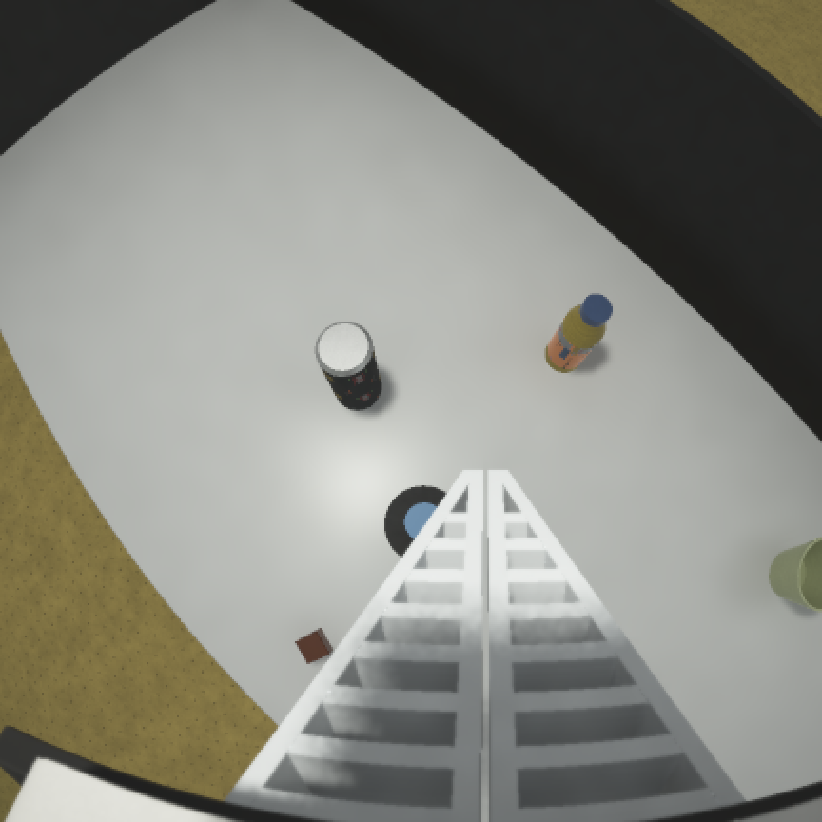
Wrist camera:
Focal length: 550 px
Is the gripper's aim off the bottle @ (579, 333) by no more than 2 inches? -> no
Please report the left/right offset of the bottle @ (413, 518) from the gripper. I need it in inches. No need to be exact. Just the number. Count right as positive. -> -2
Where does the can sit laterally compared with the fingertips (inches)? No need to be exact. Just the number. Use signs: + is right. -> -5
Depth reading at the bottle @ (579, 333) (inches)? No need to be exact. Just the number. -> 21
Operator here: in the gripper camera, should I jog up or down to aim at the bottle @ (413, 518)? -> down
